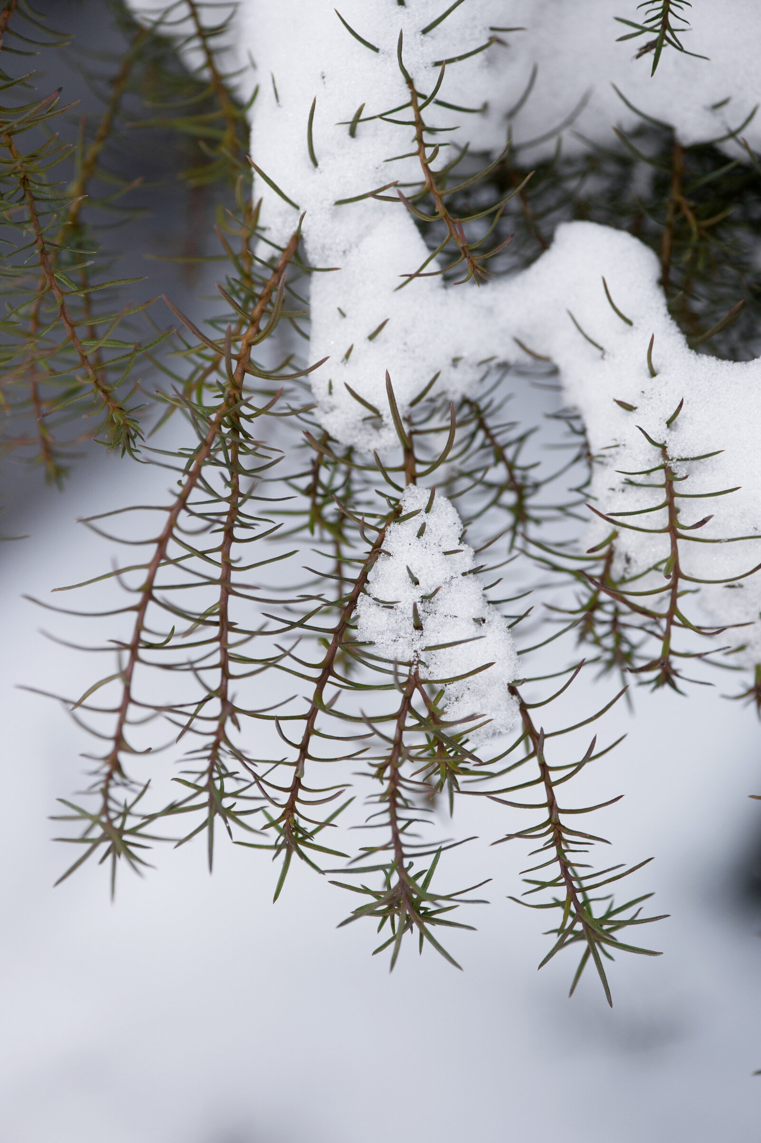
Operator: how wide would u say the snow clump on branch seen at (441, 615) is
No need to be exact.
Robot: 3 centimetres
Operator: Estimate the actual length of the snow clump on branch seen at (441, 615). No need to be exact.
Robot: 6 centimetres
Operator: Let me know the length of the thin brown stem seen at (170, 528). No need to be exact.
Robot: 14 centimetres
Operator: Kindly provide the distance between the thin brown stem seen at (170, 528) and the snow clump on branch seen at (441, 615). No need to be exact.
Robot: 7 centimetres
